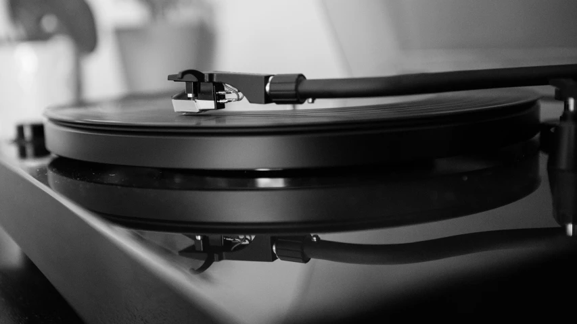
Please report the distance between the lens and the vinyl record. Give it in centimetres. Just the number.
49.5
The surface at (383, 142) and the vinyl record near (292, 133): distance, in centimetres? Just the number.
5.3
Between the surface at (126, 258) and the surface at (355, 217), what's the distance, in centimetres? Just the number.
12.6
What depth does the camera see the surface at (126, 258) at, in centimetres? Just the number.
42.0
